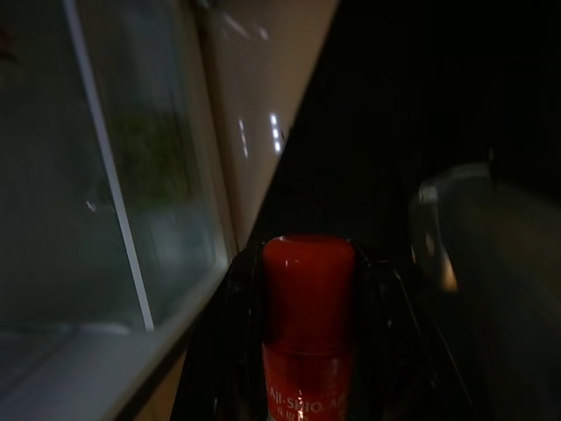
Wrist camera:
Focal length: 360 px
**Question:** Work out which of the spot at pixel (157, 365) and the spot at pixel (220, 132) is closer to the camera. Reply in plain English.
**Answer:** Of the spot at pixel (157, 365) and the spot at pixel (220, 132), the shallower in depth is the spot at pixel (157, 365).

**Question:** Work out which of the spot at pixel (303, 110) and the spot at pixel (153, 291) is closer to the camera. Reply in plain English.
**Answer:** Of the spot at pixel (303, 110) and the spot at pixel (153, 291), the shallower in depth is the spot at pixel (153, 291).

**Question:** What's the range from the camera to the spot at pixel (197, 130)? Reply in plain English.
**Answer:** In camera coordinates, the spot at pixel (197, 130) has a depth of 25.5 inches.

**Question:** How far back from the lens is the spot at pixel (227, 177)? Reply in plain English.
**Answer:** In this image, the depth of the spot at pixel (227, 177) is roughly 27.3 inches.

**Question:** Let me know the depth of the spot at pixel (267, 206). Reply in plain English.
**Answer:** The distance between the camera and the spot at pixel (267, 206) comes out to 26.8 inches.

